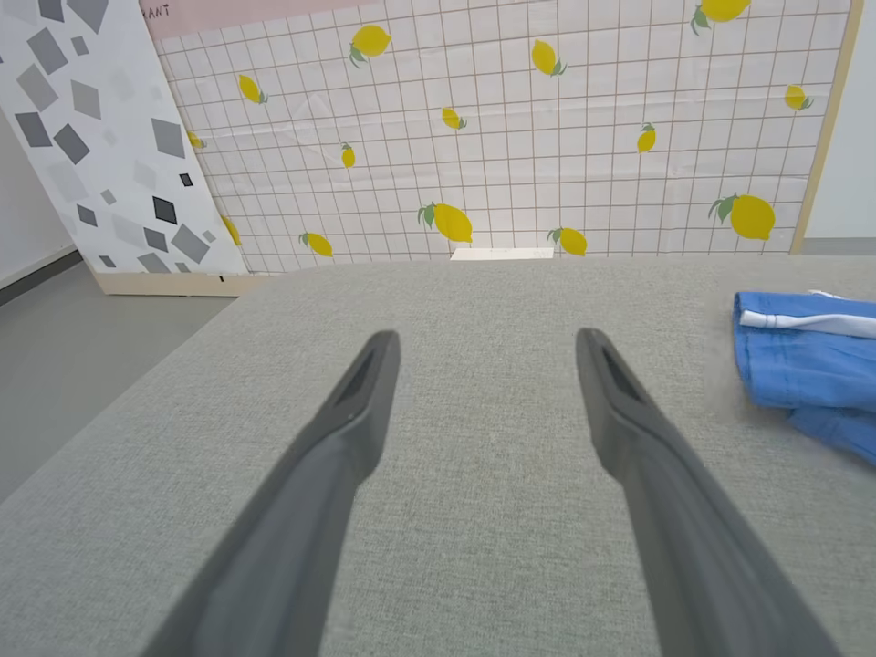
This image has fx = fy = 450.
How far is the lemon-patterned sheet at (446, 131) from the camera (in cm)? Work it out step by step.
Actual size ≈ 127.2 cm
Edges: (191, 141), (823, 117)
Size in pixels = √((823 - 191)² + (141 - 117)²) = 632 px
Distance = focal length · actual size / size in pixels = 450 · 127.2 / 632 = 90.6 cm
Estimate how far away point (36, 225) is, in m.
1.548
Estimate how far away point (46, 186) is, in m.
1.184
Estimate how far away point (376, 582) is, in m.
0.192
